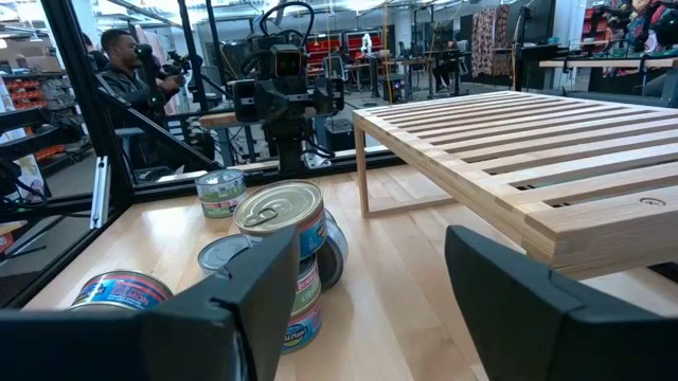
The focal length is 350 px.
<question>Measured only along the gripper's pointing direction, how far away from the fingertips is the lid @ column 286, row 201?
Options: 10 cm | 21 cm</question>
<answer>21 cm</answer>
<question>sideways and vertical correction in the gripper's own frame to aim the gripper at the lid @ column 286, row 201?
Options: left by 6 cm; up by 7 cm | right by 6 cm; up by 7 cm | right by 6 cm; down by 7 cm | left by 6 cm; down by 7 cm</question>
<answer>left by 6 cm; down by 7 cm</answer>
